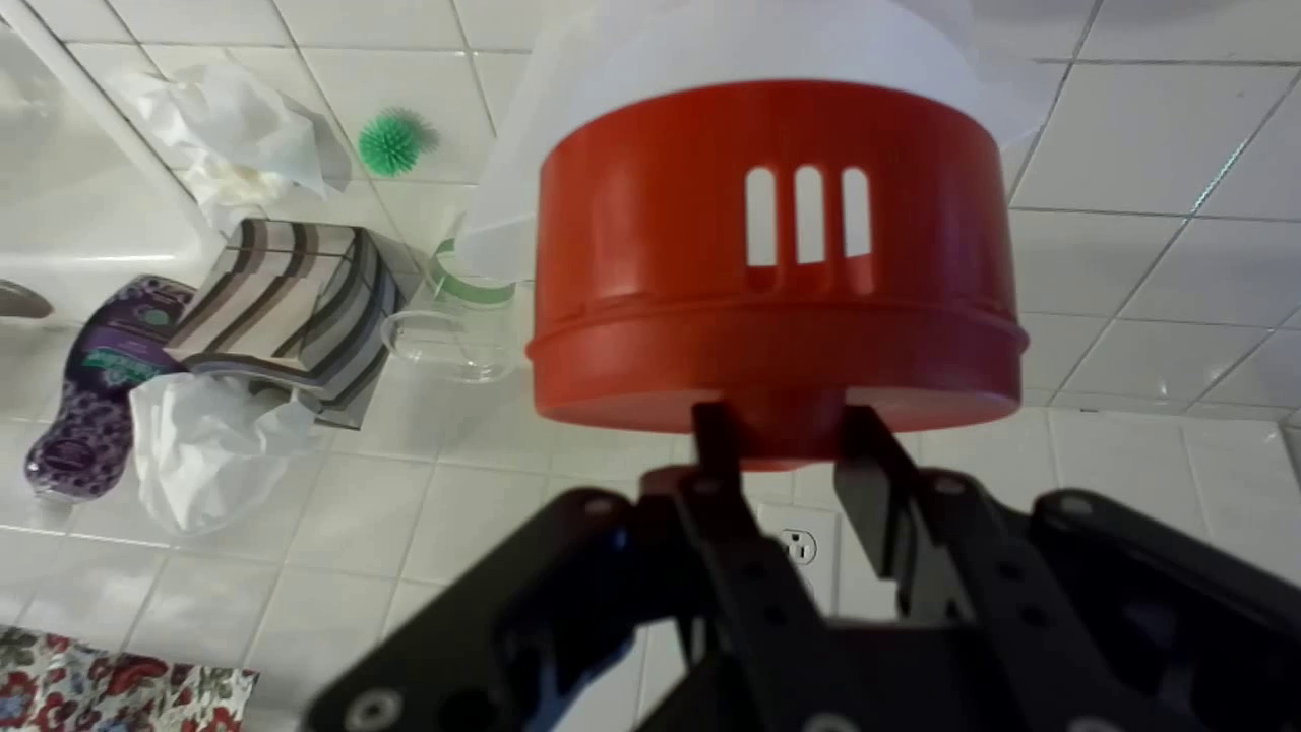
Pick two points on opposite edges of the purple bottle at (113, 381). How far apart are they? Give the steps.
Physical size ≈ 21.3 cm
Endpoints: (46, 493), (174, 281)
Apparent size = √((174 - 46)² + (493 - 281)²) = 248 px
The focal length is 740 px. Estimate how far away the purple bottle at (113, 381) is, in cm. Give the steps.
Depth = focal length · physical size / apparent size = 740 · 21.3 / 248 = 63.6 cm
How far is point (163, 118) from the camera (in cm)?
47.3
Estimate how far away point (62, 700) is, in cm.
55.4
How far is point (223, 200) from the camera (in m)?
0.554
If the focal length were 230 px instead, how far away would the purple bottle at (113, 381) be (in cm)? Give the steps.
Depth = focal length · physical size / apparent size = 230 · 21.3 / 248 = 19.8 cm
